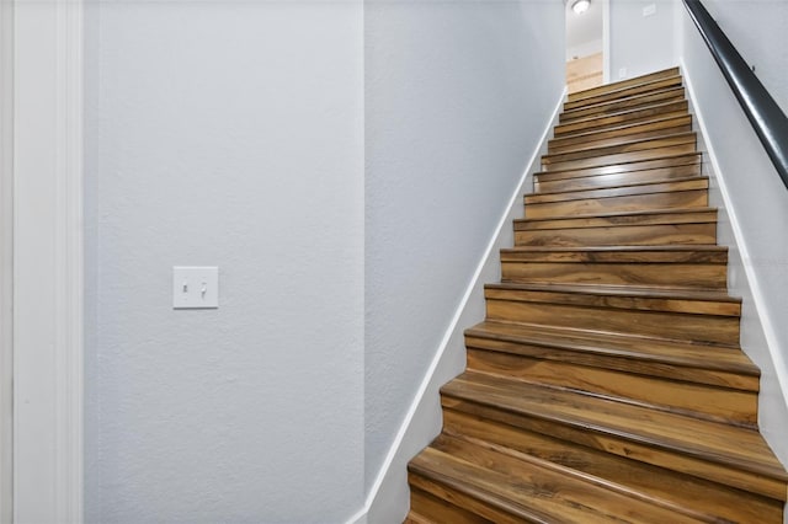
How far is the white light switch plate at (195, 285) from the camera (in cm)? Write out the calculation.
Opposite edges: (172, 287), (219, 287)
Real size ≈ 11.0 cm
Size in pixels = 219 - 172 = 47 px
Focal length ≈ 370 px
Distance from the camera = focal length · real size / size in pixels = 370 · 11.0 / 47 = 86.6 cm
